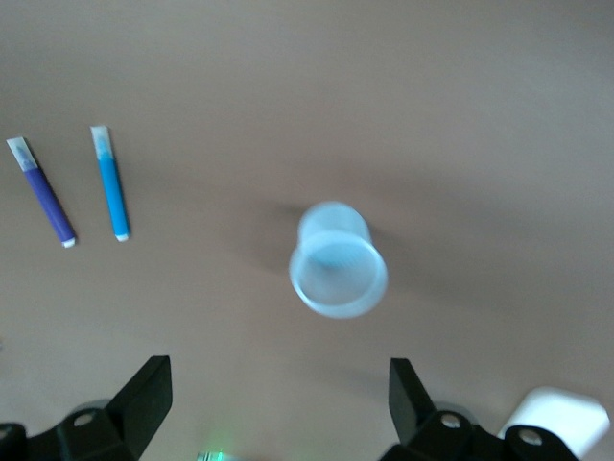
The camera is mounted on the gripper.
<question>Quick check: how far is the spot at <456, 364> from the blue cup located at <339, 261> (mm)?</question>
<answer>Around 243 mm</answer>
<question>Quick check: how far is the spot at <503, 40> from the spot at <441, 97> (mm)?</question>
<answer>Around 75 mm</answer>
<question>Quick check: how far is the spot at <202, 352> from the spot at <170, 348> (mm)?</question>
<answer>Around 46 mm</answer>
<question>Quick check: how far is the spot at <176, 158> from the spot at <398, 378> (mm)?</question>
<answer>Around 359 mm</answer>
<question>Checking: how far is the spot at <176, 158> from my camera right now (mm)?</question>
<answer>Around 412 mm</answer>
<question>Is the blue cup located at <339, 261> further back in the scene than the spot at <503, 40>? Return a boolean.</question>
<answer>True</answer>
